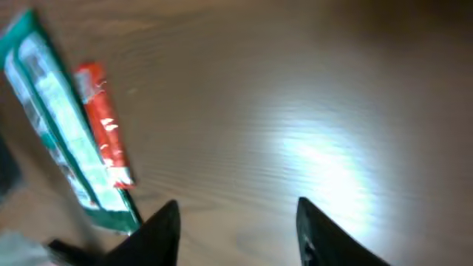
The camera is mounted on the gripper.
The left-right offset of the thin red packet @ (91, 80) with respect to the end effector is 16 centimetres to the left.
Only counting the approach direction, the thin red packet @ (91, 80) is forward of the fingertip plane by 19 centimetres.
